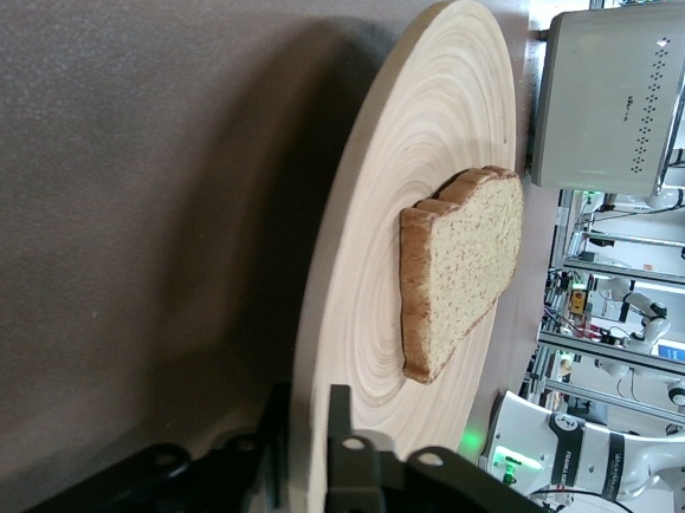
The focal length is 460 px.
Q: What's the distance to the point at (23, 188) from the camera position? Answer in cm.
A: 10.1
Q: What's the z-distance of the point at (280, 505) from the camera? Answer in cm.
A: 14.7
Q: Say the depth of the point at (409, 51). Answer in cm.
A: 16.1
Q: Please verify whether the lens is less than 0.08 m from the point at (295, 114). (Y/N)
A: N
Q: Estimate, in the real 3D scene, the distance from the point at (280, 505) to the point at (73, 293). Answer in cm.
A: 9.2
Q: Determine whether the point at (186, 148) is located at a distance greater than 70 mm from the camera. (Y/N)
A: Y
